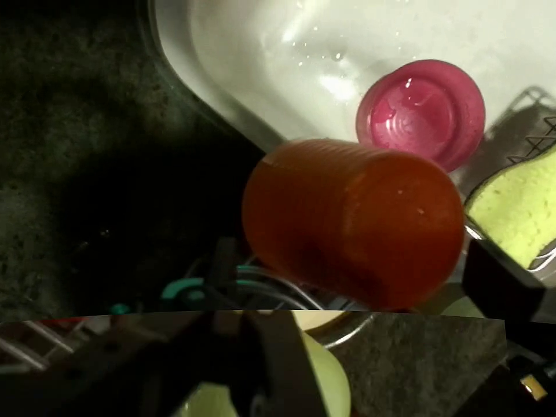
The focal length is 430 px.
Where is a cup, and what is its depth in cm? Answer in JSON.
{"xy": [358, 220], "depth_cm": 14.2}
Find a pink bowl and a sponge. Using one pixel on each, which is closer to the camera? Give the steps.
Pink bowl: pixel (422, 113), depth ≈ 47.6 cm
Sponge: pixel (555, 186), depth ≈ 32.8 cm
Compare the depths: 32.8 < 47.6
Answer: sponge
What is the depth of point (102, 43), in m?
0.274
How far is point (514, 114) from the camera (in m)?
0.476
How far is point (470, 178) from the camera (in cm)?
48.6
